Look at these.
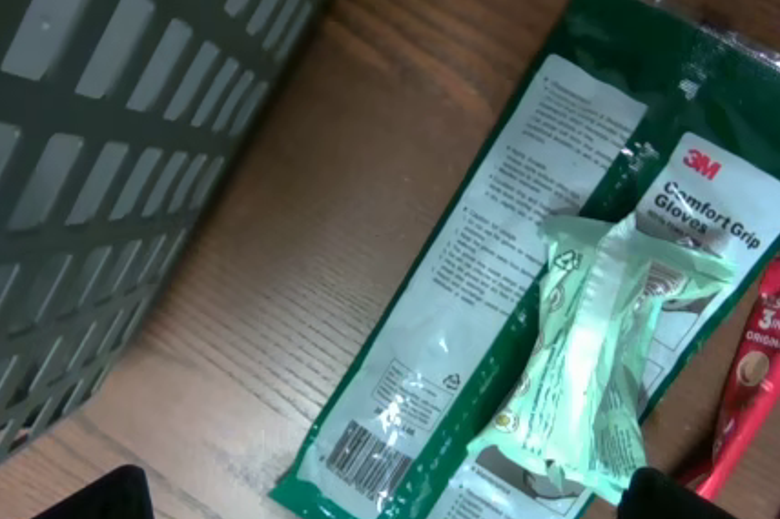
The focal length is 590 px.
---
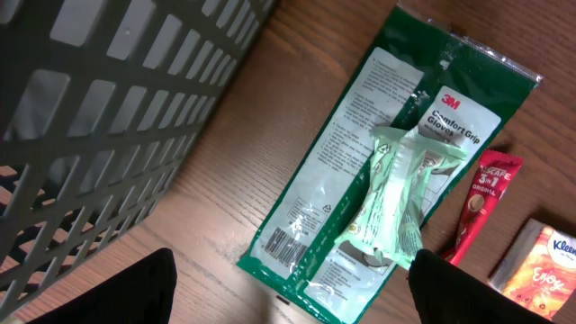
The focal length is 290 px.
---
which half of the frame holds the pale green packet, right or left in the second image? right
